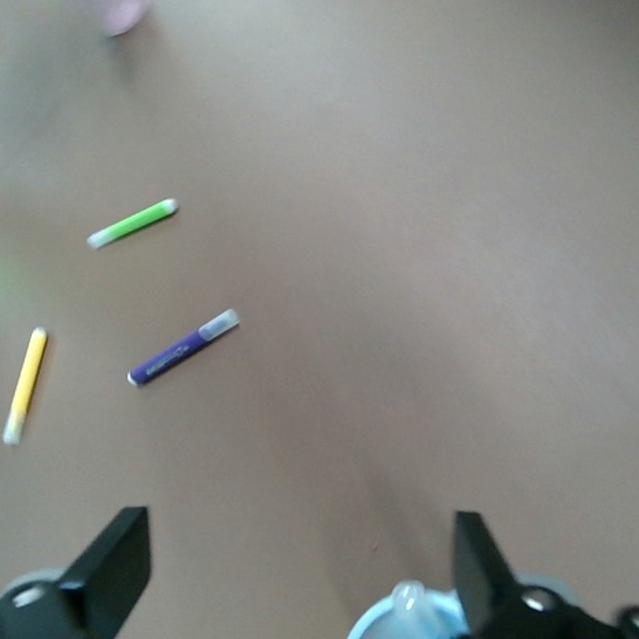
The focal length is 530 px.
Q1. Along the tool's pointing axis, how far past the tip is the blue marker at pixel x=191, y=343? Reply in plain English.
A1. 33.5 cm.

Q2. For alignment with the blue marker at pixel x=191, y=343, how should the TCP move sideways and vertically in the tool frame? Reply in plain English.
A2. 12.6 cm to the left and 1.0 cm up should do it.

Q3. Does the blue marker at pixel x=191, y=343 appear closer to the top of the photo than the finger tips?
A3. Yes.

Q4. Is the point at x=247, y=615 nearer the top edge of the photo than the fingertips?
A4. No.

